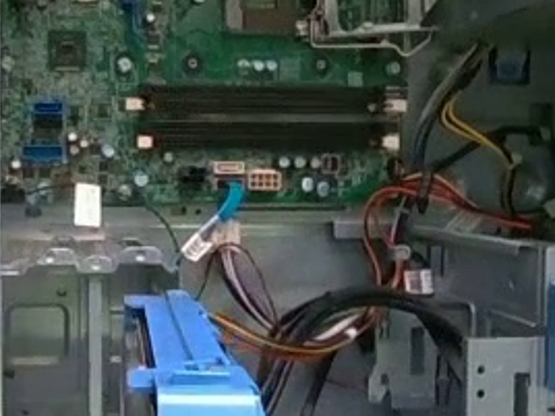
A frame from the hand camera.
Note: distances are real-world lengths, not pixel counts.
[request] So how far is the spot at <377, 69> from the spot at <332, 125>?
[reply] 4.3 cm
[request] So how far is the spot at <402, 274> from the spot at <230, 183>?
[reply] 10.8 cm
[request] So how far is the spot at <301, 104> from the spot at <315, 172>?
[reply] 4.0 cm
[request] Find the distance between the spot at <377, 69> and the camera.
[reply] 49.2 cm
